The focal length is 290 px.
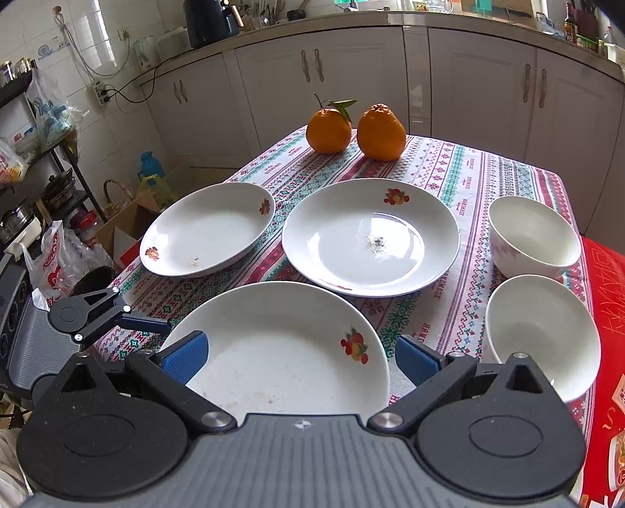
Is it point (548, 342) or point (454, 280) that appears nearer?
point (548, 342)

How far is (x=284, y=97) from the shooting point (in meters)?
1.127

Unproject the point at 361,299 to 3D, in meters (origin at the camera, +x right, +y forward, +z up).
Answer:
(0.054, 0.267, -0.030)

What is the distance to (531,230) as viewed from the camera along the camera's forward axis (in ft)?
0.826

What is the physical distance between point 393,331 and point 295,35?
1.168 metres

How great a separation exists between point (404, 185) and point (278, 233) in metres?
0.166

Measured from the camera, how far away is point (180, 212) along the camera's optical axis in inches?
15.49

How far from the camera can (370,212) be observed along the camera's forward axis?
1.144 feet

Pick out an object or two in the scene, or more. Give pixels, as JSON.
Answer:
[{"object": "counter", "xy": [482, 25]}]

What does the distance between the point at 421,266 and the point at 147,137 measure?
6.447 ft

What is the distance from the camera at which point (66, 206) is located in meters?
1.112

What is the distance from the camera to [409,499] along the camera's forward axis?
0.110ft

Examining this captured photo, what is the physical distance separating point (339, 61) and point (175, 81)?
0.991 metres

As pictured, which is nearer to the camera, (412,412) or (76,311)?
(412,412)

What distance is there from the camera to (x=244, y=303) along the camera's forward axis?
0.254 m

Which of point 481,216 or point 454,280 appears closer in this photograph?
point 454,280

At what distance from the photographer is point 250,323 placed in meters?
0.253

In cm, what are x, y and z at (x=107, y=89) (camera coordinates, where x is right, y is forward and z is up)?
(-116.8, 119.6, 106.5)
